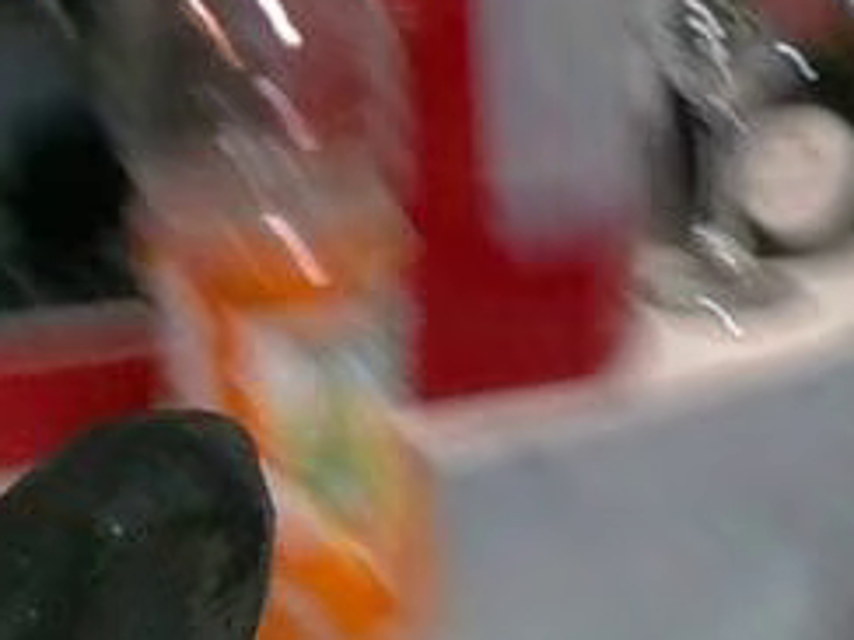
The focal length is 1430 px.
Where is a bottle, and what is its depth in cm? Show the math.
Location: (264, 57)
Endpoints: (137, 235), (403, 215)
Span in pixels = sqrt((403 - 137)^2 + (235 - 215)^2) = 267 px
Actual span: about 5.4 cm
Distance = focal length * actual span / span in pixels = 1430 * 5.4 / 267 = 28.9 cm
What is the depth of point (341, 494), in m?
0.300
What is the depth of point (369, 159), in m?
0.295
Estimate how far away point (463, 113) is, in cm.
44.2
